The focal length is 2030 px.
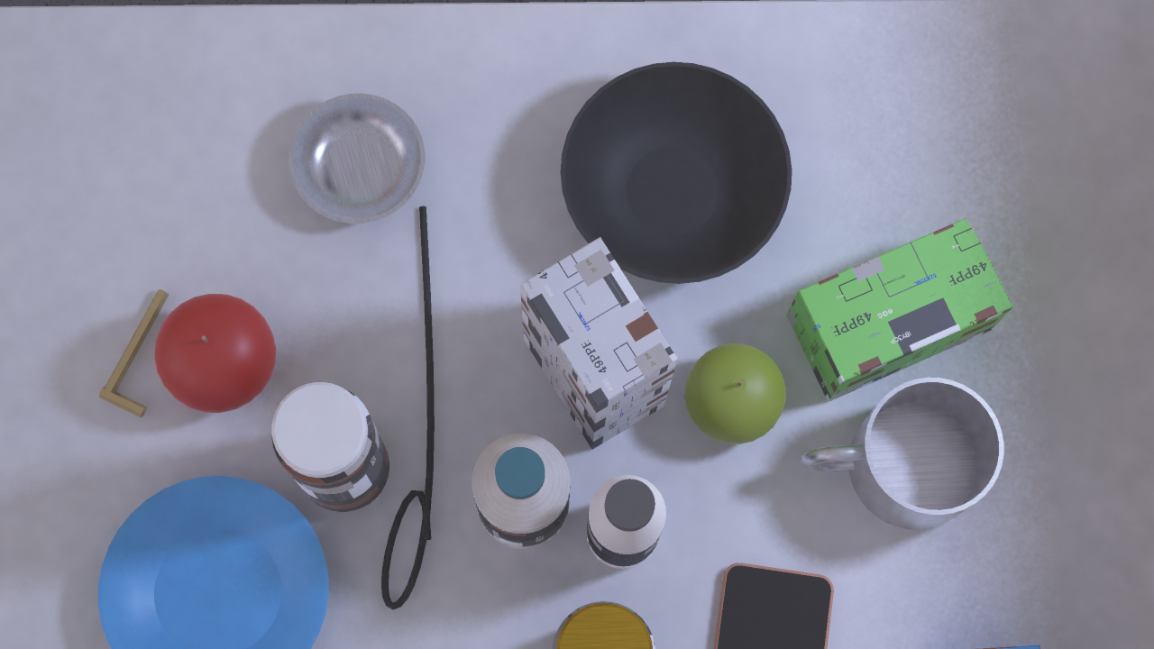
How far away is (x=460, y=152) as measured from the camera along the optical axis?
1.400m

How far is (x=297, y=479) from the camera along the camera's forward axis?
1.221 meters

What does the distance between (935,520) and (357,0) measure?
1.169 meters

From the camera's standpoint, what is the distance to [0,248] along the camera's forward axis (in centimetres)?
138.1

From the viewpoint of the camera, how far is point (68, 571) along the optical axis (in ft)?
4.370

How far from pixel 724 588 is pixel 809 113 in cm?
33.6

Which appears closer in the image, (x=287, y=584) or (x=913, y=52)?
(x=287, y=584)

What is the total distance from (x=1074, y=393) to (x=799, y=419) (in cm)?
18.7

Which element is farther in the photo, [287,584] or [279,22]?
[279,22]

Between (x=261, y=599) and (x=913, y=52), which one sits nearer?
(x=261, y=599)

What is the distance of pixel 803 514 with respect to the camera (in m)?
1.346

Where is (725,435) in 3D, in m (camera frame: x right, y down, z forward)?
(0.096, 0.072, 1.315)

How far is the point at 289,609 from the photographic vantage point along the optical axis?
4.330 ft

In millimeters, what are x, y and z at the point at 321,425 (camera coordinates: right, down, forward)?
(-151, 60, 1200)

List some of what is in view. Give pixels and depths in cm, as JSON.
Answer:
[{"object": "plate", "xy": [214, 571], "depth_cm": 132.9}, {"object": "bottle", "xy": [625, 521], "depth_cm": 120.4}]

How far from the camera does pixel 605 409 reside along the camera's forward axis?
4.035 feet

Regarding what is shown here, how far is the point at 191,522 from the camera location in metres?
1.332

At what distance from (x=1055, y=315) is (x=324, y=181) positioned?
507mm
